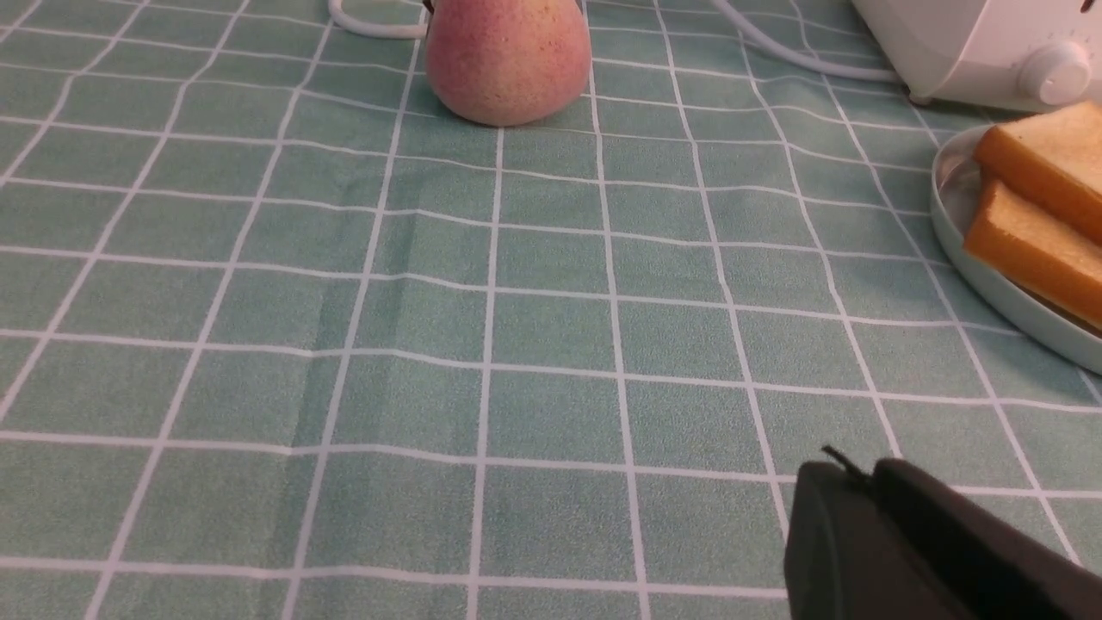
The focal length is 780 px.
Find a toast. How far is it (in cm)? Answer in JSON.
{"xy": [1027, 244], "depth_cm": 30.6}
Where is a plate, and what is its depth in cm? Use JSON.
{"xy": [1035, 317], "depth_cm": 30.7}
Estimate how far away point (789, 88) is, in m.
0.44
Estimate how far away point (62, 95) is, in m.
0.31
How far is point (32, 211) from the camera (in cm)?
26.5
